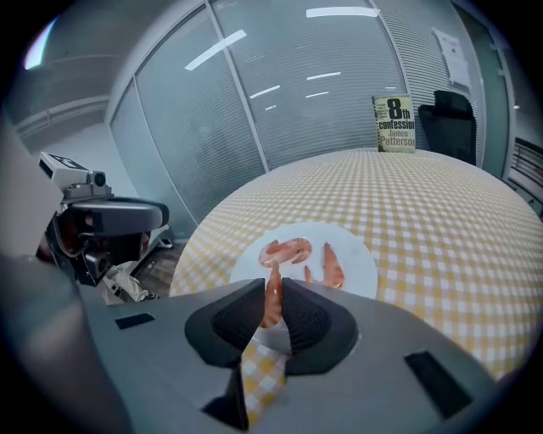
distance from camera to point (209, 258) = 8 inches
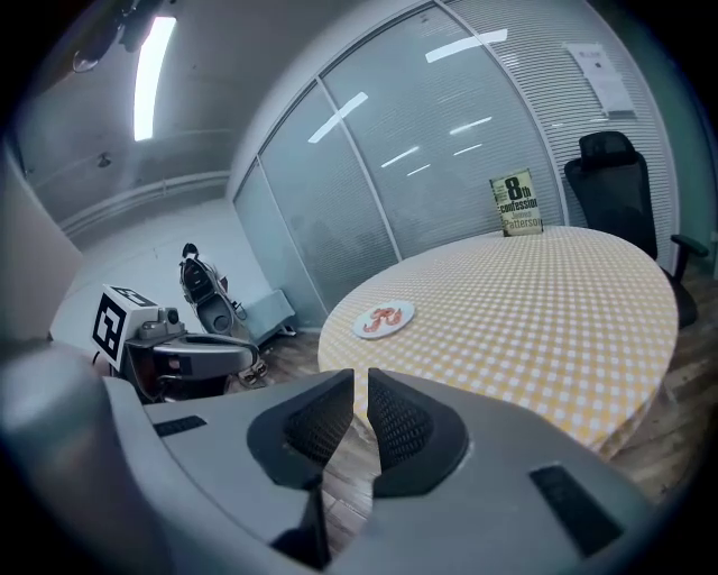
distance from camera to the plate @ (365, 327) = 16 inches
